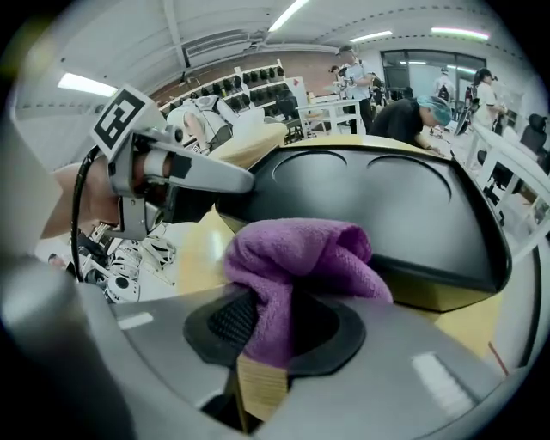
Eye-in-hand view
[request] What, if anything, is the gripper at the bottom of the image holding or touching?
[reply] A purple cloth.
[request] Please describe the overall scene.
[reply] The view shows a bright indoor workspace seen through a wide-angle lens, with a gripper in the foreground and a black tray-like object on a yellowish surface. Another gripper-like device bearing a black-and-white marker is visible on the left. Several people, white furniture and shelves of dark items can be seen in the background under ceiling lights.
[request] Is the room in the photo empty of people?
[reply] No, several people are present.
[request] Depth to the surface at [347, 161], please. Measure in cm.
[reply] Around 12.3 centimetres.
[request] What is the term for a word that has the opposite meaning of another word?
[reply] A word with the opposite meaning of another is called an antonym.
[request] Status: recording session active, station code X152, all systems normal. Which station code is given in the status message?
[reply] The station code given is X152.
